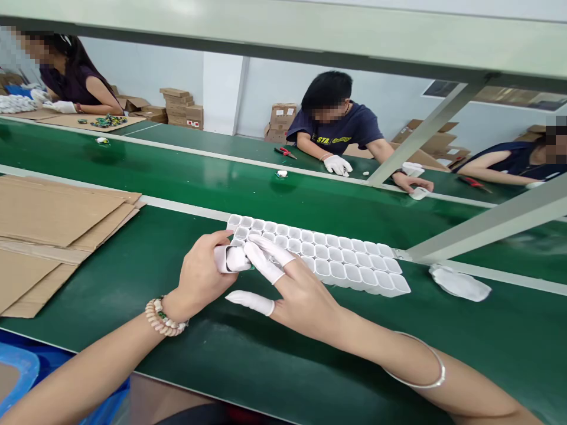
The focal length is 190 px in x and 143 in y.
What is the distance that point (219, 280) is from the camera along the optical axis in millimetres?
212

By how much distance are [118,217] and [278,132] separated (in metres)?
2.81

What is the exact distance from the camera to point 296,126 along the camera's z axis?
41.36 inches

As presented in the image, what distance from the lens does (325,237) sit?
45.4 centimetres

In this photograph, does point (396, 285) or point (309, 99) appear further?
point (309, 99)

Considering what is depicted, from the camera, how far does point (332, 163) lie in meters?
0.88

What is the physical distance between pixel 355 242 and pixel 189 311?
377 mm

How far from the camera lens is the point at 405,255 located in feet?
1.76

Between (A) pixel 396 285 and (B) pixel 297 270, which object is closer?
(B) pixel 297 270

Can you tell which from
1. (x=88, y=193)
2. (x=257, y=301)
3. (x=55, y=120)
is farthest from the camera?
(x=55, y=120)

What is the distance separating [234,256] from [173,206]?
0.34m

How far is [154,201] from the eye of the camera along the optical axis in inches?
17.07

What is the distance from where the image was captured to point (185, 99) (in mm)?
2516

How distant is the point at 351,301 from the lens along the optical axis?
0.38m

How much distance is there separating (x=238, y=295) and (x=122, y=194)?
46.4 cm

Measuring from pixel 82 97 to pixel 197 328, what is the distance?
1.56 meters

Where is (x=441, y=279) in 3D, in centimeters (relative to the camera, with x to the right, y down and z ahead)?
(31.6, 18.7, 49.0)

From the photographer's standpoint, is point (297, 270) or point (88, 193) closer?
point (297, 270)

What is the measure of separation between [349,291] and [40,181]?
0.82 meters

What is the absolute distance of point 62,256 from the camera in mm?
248

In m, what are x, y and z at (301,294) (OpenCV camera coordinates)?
(0.015, 0.102, 0.186)

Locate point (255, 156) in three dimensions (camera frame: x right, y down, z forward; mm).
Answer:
(-129, -330, 833)

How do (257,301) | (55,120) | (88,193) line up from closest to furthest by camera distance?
1. (257,301)
2. (88,193)
3. (55,120)
